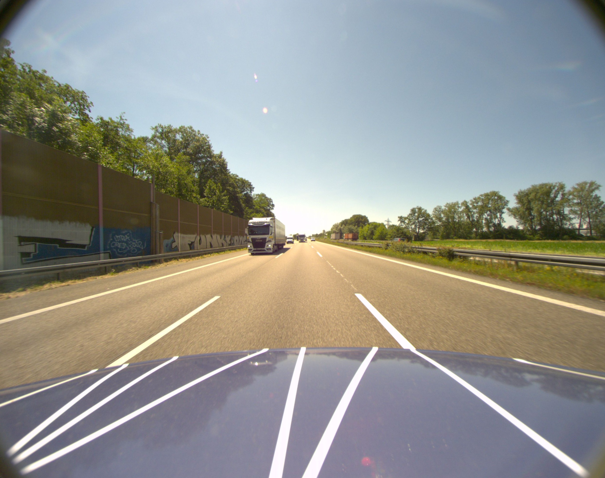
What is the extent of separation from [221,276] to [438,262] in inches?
426

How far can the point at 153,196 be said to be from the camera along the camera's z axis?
15987mm

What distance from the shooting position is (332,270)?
34.8 feet

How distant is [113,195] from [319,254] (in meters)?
15.5

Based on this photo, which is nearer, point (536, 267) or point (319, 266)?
point (536, 267)

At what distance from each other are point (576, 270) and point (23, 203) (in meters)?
19.6

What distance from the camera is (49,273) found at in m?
8.08

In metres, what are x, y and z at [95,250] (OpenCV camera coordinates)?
(-11.46, 0.51, 11.69)

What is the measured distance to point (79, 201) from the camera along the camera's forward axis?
10.9m

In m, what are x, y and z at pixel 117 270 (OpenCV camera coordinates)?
(-11.01, 1.74, 12.59)

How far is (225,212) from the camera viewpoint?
120 feet

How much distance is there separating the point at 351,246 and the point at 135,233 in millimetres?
25832

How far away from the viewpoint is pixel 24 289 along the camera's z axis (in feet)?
25.9

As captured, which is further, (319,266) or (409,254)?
(409,254)

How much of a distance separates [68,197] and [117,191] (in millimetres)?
2879

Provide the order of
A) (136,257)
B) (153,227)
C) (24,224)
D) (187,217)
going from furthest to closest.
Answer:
(187,217) > (153,227) > (136,257) > (24,224)

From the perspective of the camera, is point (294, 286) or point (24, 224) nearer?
point (294, 286)

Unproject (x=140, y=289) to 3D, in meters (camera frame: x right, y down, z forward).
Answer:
(-5.86, 1.74, 7.62)

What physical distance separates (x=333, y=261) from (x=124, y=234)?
13549 mm

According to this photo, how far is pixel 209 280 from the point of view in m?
8.82

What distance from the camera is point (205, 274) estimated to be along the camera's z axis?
10.6 meters

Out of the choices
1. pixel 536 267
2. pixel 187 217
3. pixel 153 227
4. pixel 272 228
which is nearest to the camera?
pixel 536 267

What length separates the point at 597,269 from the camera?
223 inches
